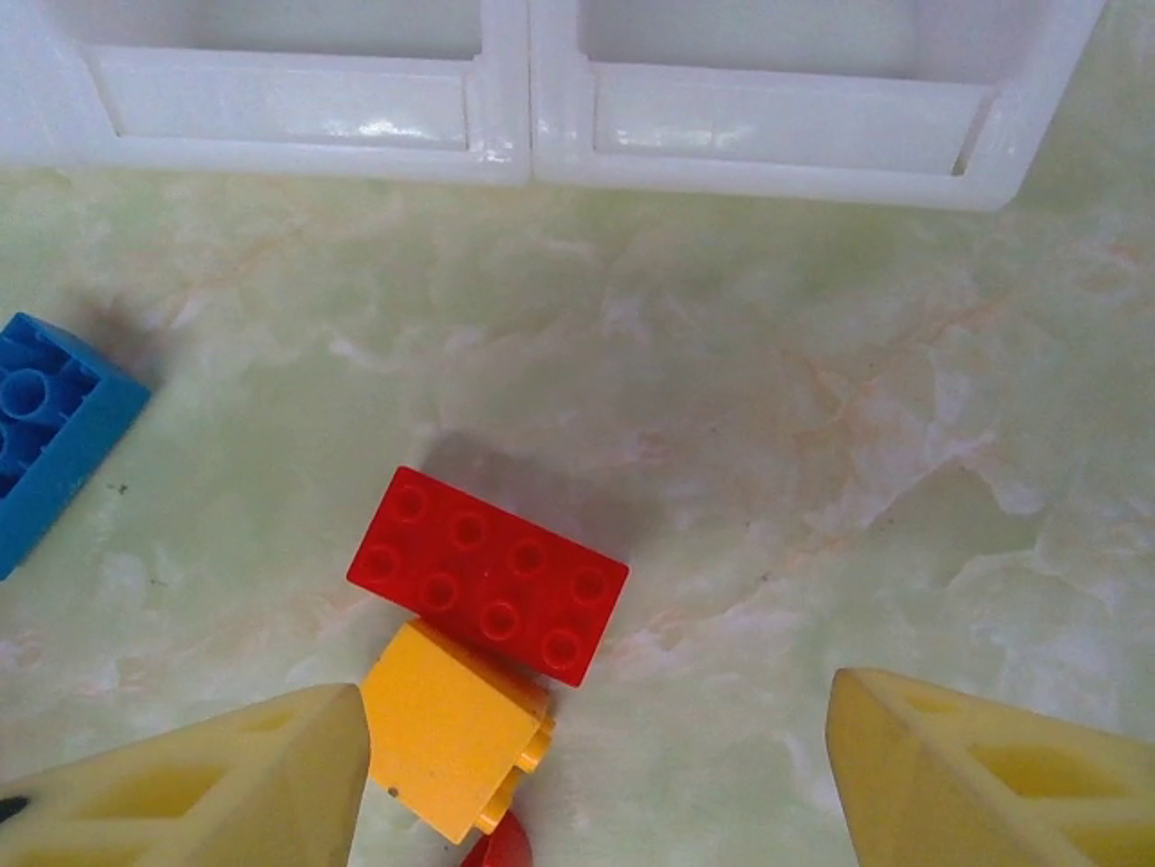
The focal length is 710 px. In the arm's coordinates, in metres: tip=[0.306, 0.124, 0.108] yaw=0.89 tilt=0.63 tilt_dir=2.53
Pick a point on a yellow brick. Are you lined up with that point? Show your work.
Yellow brick: at (459, 723)
Going straight down, the gripper lands at: (611, 640)
Offset right in the image ~ -0.033 m
Offset up in the image ~ -0.015 m
Image right, in the arm's axes = (cos(yaw), sin(yaw)) = (cos(0.89), sin(0.89)) = (0.629, 0.777)
Image up, in the arm's axes = (-sin(yaw), cos(yaw)) = (-0.777, 0.629)
Move = offset right * image right + offset up * image up = -0.033 * (0.629, 0.777) + (-0.015) * (-0.777, 0.629) = (-0.009, -0.035) m
New position = tip + move = (0.306, 0.124) + (-0.009, -0.035) = (0.297, 0.089) m
Distance to move = sqrt((-0.009)**2 + (-0.035)**2) = 0.036 m
Lined up (within 0.02 m)? 0.036 >= 0.02, so no
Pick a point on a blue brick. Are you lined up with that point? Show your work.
Blue brick: at (69, 405)
Going straight down, the gripper lands at: (611, 640)
Offset right in the image ~ -0.140 m
Offset up in the image ~ 0.063 m
Image right, in the arm's axes = (cos(yaw), sin(yaw)) = (cos(0.89), sin(0.89)) = (0.629, 0.777)
Image up, in the arm's axes = (-sin(yaw), cos(yaw)) = (-0.777, 0.629)
Move = offset right * image right + offset up * image up = -0.140 * (0.629, 0.777) + 0.063 * (-0.777, 0.629) = (-0.137, -0.069) m
New position = tip + move = (0.306, 0.124) + (-0.137, -0.069) = (0.169, 0.055) m
Distance to move = sqrt((-0.137)**2 + (-0.069)**2) = 0.153 m
Lined up (within 0.02 m)? 0.153 >= 0.02, so no
